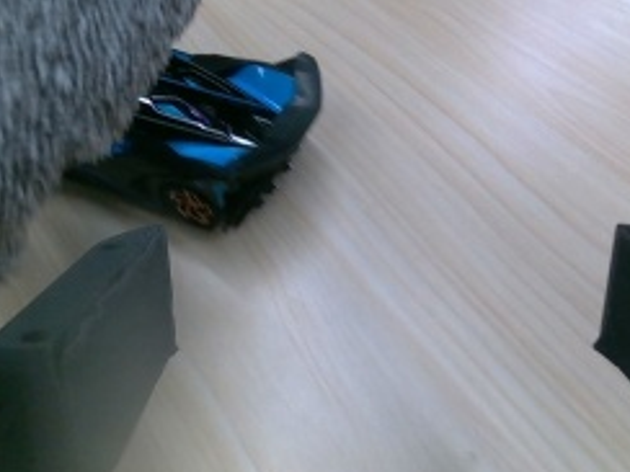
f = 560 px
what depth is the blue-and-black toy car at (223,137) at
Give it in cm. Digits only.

19.0

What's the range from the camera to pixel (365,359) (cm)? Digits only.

17.2

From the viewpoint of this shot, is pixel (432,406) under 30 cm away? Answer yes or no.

yes

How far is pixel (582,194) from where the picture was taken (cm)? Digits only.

20.9

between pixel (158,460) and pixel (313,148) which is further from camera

pixel (313,148)

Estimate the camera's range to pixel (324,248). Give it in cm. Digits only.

19.6

